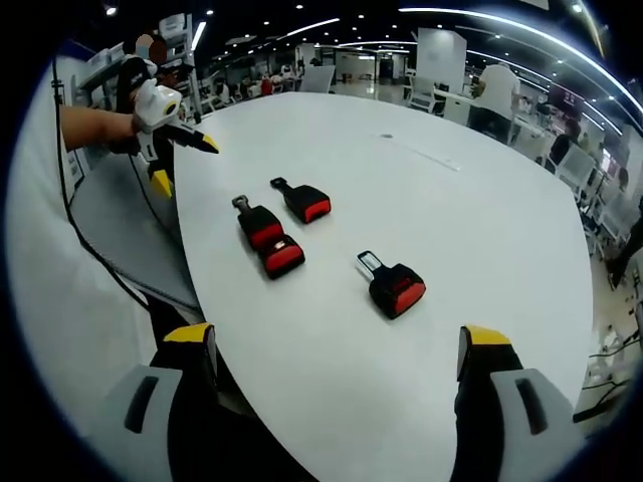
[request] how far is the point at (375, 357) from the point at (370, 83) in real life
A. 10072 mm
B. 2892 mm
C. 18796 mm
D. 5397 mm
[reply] D
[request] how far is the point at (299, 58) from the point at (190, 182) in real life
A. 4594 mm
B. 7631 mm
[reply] A
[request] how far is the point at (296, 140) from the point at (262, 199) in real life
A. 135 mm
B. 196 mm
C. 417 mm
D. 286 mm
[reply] D
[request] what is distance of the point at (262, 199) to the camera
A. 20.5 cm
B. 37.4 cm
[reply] B
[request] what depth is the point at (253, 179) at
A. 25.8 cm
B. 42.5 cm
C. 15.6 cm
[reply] B
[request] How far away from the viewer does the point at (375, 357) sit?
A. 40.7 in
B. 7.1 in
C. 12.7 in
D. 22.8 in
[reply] B
